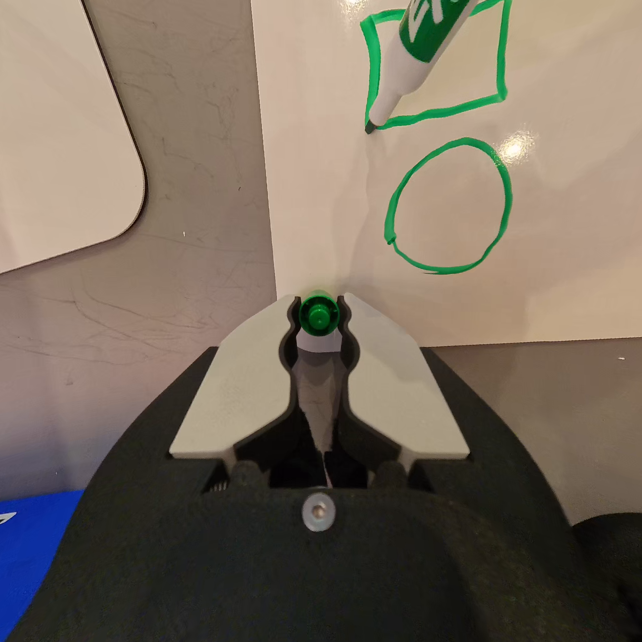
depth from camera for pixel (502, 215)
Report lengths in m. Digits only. 0.137
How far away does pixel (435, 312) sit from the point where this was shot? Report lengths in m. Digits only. 0.147
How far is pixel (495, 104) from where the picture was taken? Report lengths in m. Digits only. 0.128
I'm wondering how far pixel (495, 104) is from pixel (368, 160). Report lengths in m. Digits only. 0.061
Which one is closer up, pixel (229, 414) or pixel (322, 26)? pixel (229, 414)
